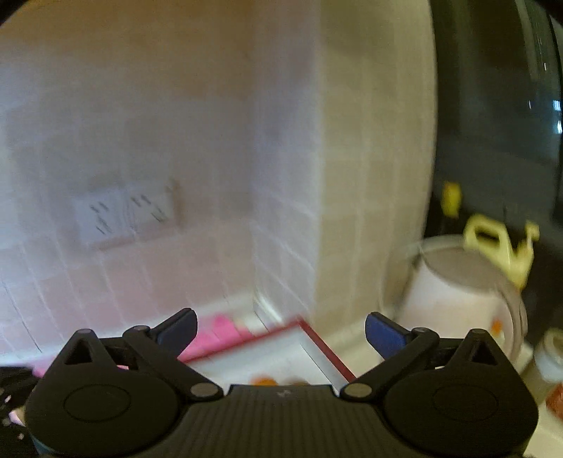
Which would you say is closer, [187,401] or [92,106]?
[187,401]

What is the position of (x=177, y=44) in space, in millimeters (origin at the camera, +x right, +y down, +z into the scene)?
(-171, -337, 308)

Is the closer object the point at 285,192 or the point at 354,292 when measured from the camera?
the point at 285,192

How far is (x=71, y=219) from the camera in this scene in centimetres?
32.5

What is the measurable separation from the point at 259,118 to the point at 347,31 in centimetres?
20.7

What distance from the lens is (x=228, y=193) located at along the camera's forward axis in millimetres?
462

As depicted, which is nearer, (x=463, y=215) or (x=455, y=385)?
(x=455, y=385)

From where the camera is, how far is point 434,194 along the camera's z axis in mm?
450

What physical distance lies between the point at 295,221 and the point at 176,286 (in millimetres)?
261

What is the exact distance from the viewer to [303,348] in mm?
424

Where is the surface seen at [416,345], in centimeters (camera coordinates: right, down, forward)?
(4.4, 3.1, 7.5)

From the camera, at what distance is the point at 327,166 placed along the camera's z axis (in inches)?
12.36

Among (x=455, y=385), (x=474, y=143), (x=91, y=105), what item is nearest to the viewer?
(x=455, y=385)

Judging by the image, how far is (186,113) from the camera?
1.211 feet

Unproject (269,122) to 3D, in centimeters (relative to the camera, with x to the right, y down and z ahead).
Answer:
(-2.1, -19.9, 37.8)

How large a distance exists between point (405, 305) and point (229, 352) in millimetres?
275

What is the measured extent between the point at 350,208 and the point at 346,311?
18.0 cm

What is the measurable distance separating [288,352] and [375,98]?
1.362 ft

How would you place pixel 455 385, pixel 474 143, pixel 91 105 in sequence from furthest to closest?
pixel 474 143, pixel 91 105, pixel 455 385

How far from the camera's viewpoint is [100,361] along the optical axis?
58mm

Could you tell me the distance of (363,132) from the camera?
1.054ft

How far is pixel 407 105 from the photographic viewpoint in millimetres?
344

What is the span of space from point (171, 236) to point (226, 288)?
159 mm
